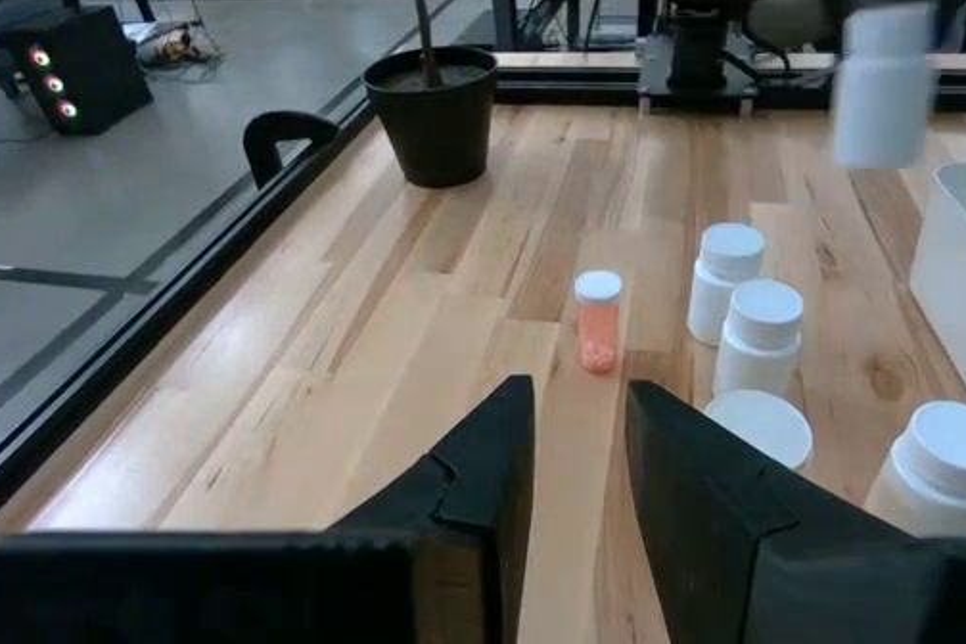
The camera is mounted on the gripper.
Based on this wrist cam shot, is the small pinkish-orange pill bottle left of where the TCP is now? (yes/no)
no
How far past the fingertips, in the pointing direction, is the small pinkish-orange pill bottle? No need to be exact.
about 24 cm
